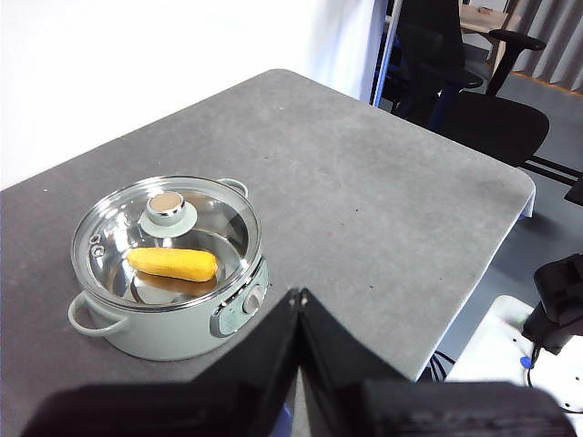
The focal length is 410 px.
Input: The pot at column 174, row 314 less wide than 300 mm? Write 1 for yes and 0 for no.
Output: 1
Input: Which object, the corn at column 171, row 264 or the black office chair at column 483, row 101, has more distance to the camera? Tell me briefly.
Output: The black office chair, by depth.
